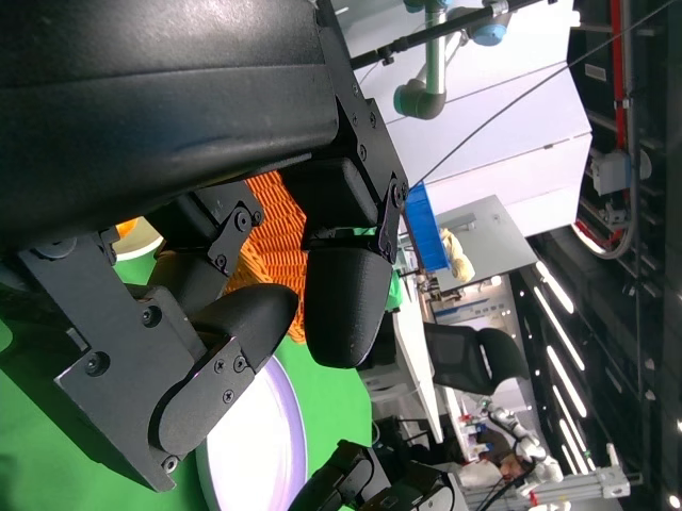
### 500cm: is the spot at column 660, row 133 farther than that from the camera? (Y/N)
N.

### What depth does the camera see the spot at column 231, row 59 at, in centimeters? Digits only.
7

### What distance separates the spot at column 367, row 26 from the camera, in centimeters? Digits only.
151

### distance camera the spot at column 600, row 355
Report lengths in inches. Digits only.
194

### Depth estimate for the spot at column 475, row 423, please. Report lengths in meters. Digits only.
2.90

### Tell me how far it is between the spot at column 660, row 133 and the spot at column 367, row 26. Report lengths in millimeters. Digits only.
3223

